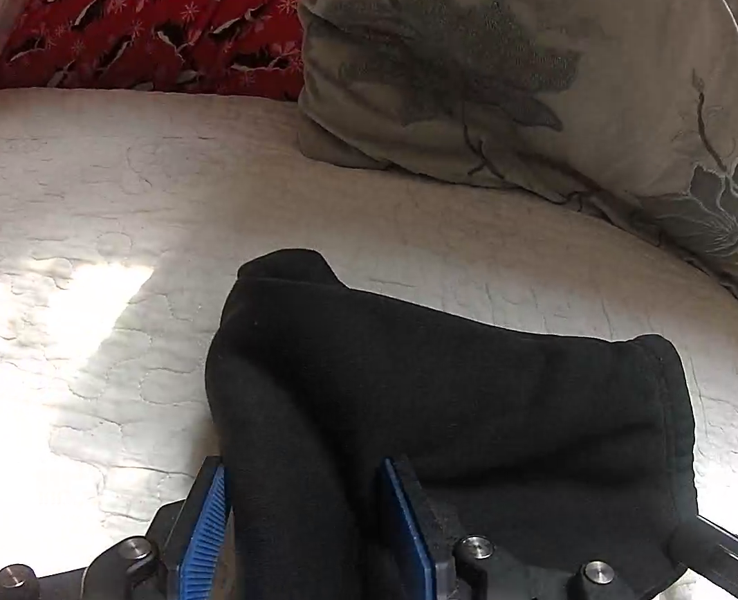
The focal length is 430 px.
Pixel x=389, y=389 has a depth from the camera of 122 mm.
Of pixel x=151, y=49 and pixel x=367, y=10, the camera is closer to pixel x=367, y=10.
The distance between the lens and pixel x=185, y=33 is 278 mm.
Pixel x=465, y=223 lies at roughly 256 mm from the camera.
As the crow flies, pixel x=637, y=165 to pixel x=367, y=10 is 209 mm.
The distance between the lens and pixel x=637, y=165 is 256 mm.
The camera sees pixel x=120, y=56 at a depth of 283 mm.
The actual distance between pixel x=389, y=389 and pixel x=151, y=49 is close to 348 mm.
